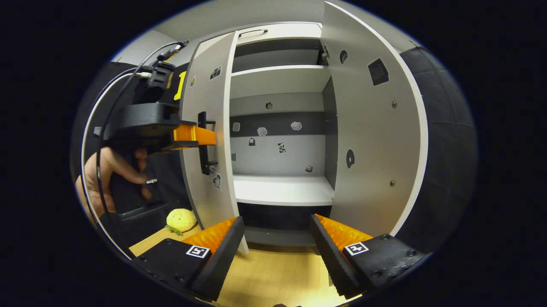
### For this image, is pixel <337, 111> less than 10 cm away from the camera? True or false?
False.

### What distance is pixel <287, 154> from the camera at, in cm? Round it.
62 cm.

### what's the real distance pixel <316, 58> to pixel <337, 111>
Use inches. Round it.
16 in.

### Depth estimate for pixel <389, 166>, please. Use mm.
115 mm.

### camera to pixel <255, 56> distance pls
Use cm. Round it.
44 cm.

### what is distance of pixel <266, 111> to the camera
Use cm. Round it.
61 cm.

